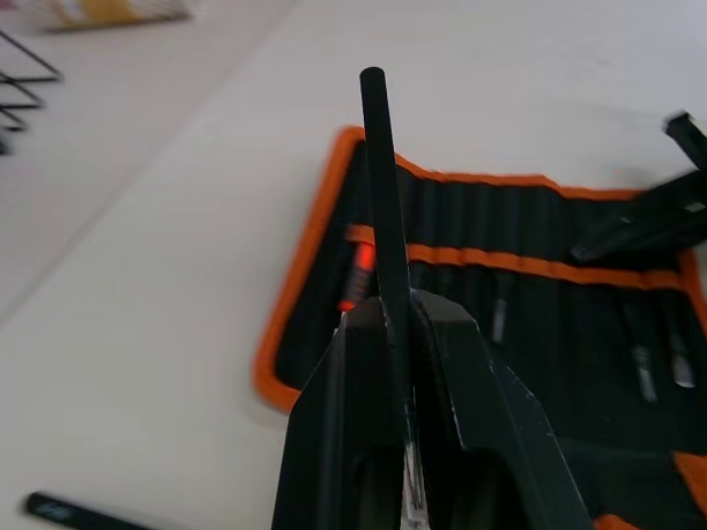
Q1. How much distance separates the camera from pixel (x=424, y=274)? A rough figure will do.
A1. 9 in

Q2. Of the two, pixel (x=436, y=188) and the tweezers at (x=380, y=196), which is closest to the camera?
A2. the tweezers at (x=380, y=196)

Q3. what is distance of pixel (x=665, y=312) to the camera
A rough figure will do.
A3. 8 in

